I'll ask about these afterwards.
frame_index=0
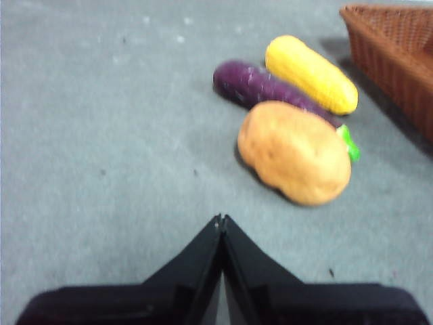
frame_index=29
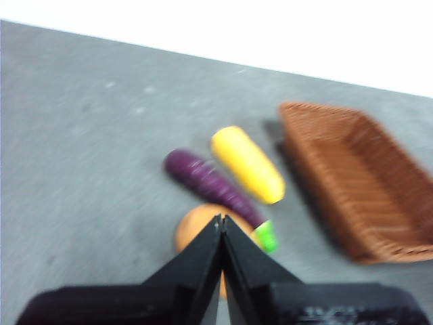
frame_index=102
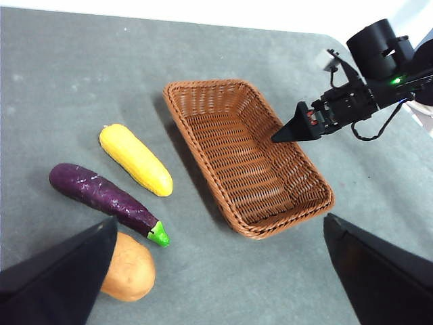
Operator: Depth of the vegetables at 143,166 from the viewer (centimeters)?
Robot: approx. 42.6 cm
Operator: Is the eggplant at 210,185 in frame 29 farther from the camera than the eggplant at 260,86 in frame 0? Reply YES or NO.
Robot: YES
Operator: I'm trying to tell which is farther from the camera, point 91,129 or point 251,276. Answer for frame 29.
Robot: point 91,129
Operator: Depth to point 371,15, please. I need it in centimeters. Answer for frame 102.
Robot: approx. 106.1 cm
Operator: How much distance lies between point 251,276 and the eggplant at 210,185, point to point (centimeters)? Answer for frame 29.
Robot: approx. 27.0 cm
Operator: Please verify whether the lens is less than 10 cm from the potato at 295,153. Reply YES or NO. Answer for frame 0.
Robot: NO
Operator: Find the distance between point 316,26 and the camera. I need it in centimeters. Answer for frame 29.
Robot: approx. 74.2 cm
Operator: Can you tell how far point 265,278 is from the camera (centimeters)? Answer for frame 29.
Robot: approx. 8.0 cm
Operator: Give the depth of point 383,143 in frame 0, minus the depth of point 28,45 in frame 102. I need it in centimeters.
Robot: -22.8 cm
